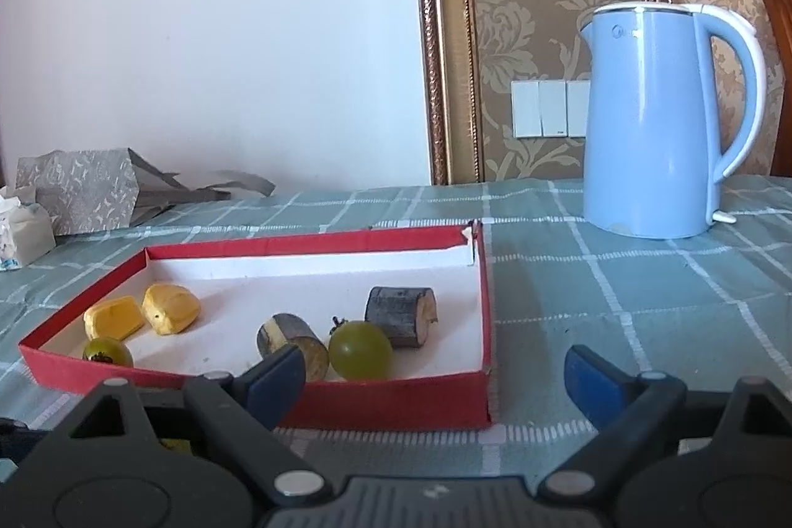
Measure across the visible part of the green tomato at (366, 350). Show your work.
True size ≈ 3.4 cm
Endpoints: (328, 348), (392, 352)
Size in the image = sqrt((392 - 328)^2 + (352 - 348)^2) = 64 px
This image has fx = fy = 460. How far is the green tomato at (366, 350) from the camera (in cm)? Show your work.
Distance = focal length * true size / size in the image = 460 * 3.4 / 64 = 24.4 cm
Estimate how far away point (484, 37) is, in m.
0.674
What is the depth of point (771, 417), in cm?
6.6
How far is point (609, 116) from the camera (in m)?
0.435
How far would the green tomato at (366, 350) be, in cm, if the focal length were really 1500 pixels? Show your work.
Distance = focal length * true size / size in the image = 1500 * 3.4 / 64 = 79.7 cm
